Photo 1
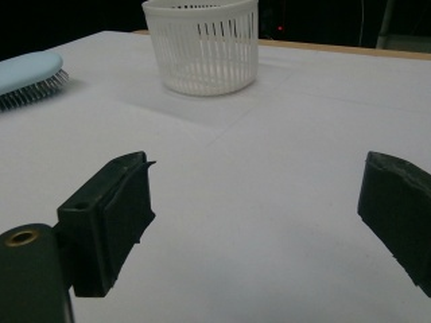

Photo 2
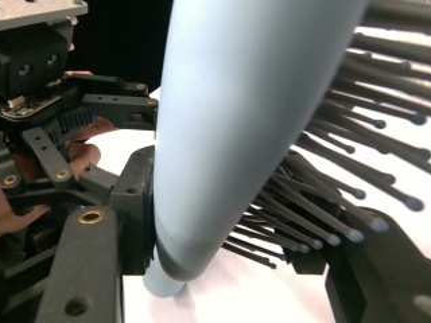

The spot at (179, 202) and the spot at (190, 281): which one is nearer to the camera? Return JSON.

{"result": "spot at (179, 202)"}

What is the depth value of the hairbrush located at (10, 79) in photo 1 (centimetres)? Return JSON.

{"result_cm": 36.6}

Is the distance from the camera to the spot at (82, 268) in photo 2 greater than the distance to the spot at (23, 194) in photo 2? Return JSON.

{"result": false}

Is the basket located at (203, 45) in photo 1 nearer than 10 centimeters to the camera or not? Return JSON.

{"result": false}

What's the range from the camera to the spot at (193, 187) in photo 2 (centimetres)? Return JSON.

{"result_cm": 6.1}

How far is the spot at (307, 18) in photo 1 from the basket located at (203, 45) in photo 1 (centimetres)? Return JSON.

{"result_cm": 149.7}

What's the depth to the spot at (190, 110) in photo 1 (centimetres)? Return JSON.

{"result_cm": 31.6}

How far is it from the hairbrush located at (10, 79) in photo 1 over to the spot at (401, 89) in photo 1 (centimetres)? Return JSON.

{"result_cm": 45.4}

